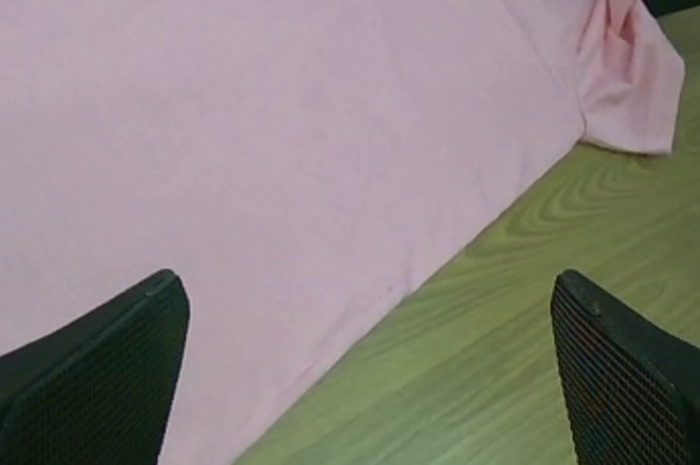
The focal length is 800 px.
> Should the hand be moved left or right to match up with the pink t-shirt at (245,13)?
left
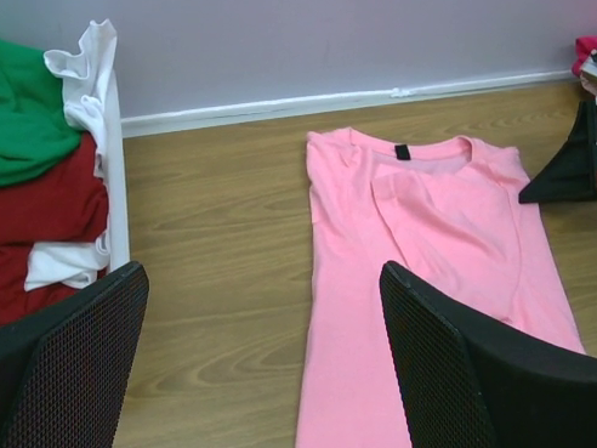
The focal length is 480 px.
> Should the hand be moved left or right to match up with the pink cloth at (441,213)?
right
